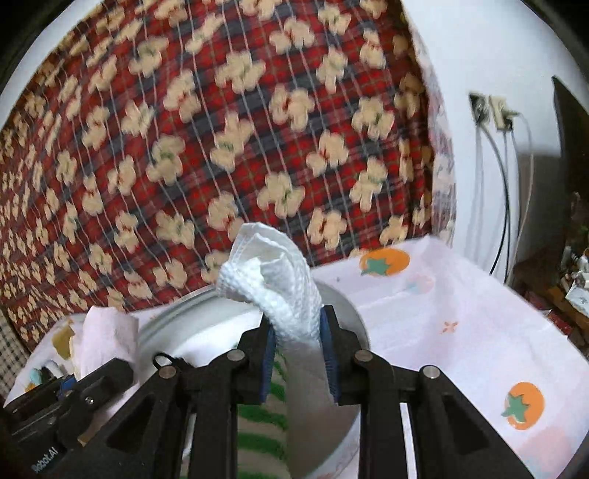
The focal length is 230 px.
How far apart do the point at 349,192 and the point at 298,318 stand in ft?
1.010

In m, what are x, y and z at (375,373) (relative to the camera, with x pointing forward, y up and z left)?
(0.068, -0.042, -0.027)

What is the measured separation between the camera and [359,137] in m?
0.328

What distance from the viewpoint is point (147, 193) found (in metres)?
0.297

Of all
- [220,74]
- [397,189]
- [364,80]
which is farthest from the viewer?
[397,189]

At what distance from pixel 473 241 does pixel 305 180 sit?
1.461ft

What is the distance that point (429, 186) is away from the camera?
0.345 meters

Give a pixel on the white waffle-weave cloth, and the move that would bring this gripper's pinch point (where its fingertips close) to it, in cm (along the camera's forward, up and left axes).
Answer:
[284, 287], offset (-2.1, 2.1, 0.7)

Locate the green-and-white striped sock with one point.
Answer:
(261,435)

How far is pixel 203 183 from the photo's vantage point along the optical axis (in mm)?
317

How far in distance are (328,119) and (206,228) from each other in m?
0.266

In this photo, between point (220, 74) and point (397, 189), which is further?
point (397, 189)

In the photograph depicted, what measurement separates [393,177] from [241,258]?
34.0 centimetres

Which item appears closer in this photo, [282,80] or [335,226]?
[282,80]

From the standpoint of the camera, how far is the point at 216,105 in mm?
263

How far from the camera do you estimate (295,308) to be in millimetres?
107

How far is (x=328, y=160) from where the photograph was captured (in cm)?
34.1

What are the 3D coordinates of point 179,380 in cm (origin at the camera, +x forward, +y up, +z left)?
(6.2, -4.4, 4.1)

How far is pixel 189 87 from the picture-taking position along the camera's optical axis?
23.6 cm
